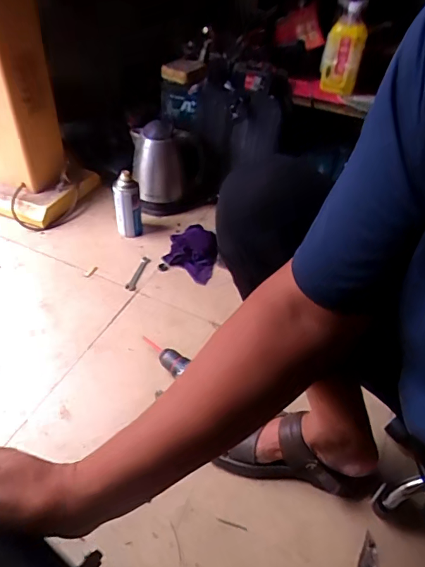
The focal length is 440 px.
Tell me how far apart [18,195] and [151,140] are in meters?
0.394

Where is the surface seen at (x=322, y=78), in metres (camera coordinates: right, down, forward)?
(0.321, -0.597, 1.267)

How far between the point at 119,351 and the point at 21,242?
44.2 centimetres

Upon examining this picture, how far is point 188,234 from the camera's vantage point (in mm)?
1137

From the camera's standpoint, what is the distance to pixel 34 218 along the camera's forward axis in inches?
46.34

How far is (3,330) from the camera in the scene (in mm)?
923

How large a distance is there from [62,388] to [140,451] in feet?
1.770

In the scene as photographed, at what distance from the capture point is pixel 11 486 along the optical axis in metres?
0.327

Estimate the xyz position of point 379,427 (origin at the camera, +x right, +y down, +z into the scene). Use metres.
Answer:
(0.308, 0.265, 0.803)

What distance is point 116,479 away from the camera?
13.54 inches

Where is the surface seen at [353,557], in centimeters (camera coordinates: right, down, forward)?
(21.4, 41.6, 66.3)

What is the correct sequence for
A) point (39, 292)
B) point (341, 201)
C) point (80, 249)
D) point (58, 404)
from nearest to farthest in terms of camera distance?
point (341, 201), point (58, 404), point (39, 292), point (80, 249)

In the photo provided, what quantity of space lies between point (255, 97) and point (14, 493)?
3.742 feet

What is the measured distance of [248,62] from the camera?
4.199ft

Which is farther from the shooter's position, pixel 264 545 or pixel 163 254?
pixel 163 254

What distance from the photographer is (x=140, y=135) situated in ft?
3.821

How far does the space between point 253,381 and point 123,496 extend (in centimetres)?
14.0

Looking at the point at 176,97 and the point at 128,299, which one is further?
the point at 176,97

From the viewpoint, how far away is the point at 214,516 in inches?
27.08

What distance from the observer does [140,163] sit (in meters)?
1.183

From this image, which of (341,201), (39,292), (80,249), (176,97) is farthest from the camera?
(176,97)

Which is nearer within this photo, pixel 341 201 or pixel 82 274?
pixel 341 201

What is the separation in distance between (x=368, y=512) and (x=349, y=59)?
1135mm
